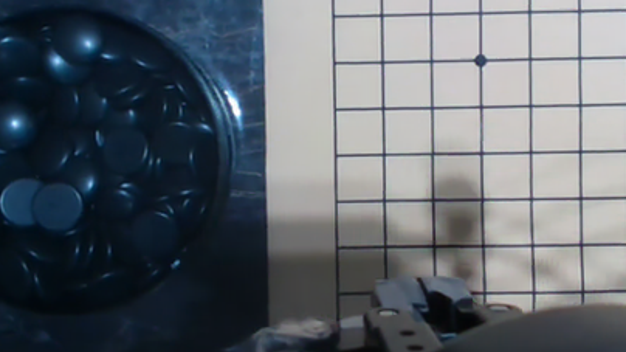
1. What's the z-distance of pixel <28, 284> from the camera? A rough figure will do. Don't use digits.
twenty-nine centimetres
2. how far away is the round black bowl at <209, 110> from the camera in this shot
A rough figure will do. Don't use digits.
twenty-nine centimetres
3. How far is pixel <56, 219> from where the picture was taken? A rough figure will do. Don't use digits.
twenty-nine centimetres
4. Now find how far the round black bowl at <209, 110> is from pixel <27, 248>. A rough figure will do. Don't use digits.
ten centimetres
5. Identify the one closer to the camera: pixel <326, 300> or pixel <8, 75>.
pixel <8, 75>
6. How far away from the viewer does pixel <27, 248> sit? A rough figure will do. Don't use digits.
twenty-nine centimetres
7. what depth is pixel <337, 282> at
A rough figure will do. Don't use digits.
thirty-five centimetres
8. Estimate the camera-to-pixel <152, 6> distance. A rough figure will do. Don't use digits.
thirty-four centimetres
